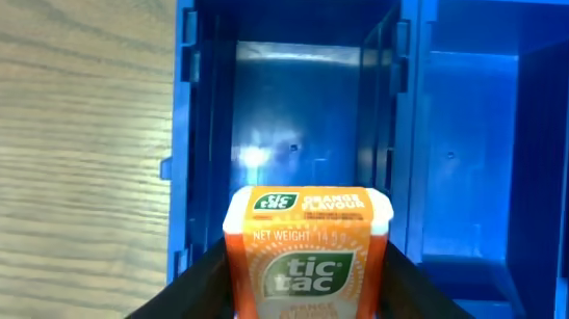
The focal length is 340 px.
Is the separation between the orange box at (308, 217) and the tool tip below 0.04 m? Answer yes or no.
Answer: Yes
